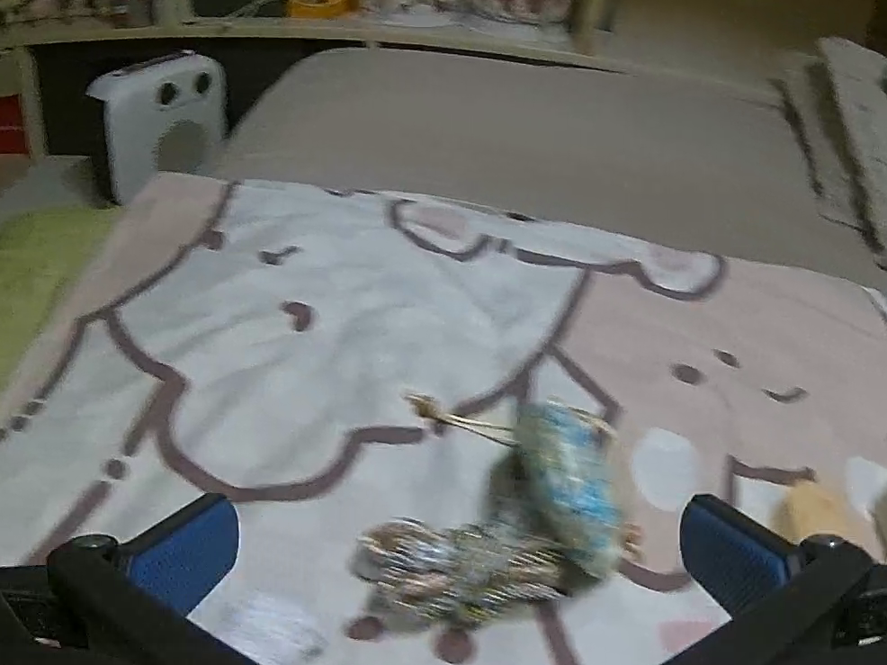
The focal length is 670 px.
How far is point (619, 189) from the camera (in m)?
0.707
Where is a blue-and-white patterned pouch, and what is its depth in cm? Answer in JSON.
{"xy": [562, 488], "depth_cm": 29.0}
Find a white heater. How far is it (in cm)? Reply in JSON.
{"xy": [160, 118], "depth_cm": 91.0}
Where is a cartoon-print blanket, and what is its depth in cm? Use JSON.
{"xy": [318, 334], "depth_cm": 44.7}
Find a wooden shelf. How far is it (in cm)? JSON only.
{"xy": [372, 35], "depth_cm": 99.4}
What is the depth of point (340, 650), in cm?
28.2
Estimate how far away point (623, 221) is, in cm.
65.0
